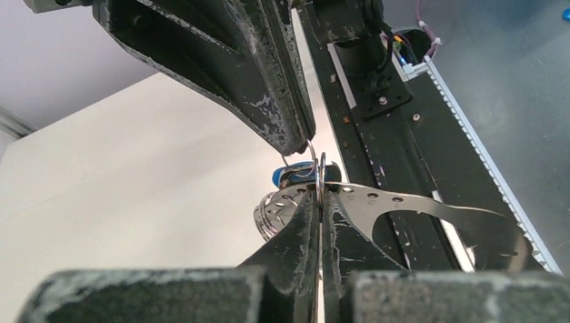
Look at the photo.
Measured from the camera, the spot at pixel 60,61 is 84.8 centimetres away.
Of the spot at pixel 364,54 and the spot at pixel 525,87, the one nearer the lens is the spot at pixel 525,87.
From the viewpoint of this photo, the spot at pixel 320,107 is 57.6 centimetres away.
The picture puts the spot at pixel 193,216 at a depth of 56.8 centimetres.
